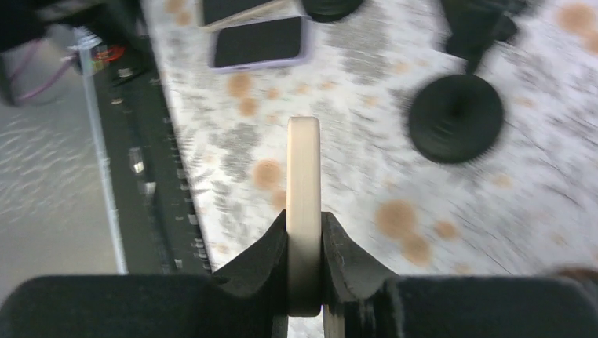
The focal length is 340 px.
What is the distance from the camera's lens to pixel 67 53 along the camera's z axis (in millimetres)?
623

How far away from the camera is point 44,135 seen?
588 mm

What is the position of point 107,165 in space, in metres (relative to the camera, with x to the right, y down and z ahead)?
(-0.293, -0.004, 0.527)

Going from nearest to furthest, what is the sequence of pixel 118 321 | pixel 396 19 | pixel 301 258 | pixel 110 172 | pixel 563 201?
1. pixel 118 321
2. pixel 301 258
3. pixel 563 201
4. pixel 396 19
5. pixel 110 172

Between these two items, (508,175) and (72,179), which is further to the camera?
(72,179)

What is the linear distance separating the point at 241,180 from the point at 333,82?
0.180 m

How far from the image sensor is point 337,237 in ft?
0.355

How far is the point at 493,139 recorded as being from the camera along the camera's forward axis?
1.193 ft

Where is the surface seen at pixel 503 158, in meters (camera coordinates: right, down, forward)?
(0.228, -0.011, 0.369)

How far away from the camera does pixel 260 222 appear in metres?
0.433

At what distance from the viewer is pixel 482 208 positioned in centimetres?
36.2

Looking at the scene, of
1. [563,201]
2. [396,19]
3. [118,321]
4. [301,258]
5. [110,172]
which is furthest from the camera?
[110,172]

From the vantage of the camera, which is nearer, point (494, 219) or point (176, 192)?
point (494, 219)

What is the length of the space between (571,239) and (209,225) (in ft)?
1.359

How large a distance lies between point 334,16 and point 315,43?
0.044 meters

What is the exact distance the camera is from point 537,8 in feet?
1.317

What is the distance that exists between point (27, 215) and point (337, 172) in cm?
50.6

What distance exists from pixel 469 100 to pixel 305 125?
32.1cm

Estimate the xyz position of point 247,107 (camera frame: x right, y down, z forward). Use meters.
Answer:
(-0.072, -0.087, 0.484)

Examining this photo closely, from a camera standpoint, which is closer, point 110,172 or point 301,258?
point 301,258

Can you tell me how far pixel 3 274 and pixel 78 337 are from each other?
2.246 ft

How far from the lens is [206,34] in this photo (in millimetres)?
544

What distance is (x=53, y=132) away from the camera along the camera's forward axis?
0.583 meters
